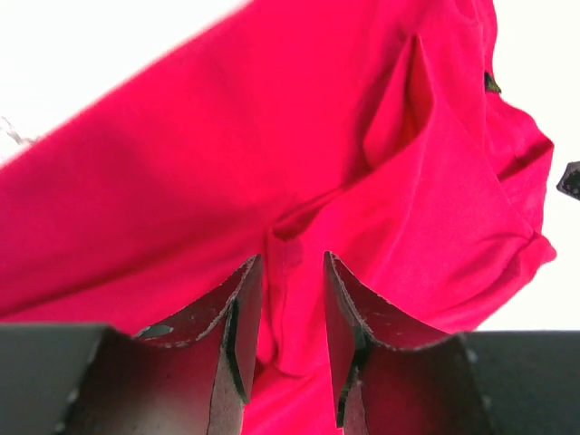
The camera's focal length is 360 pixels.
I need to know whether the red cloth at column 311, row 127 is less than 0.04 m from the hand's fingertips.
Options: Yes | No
No

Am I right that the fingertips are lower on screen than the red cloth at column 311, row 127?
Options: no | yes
yes

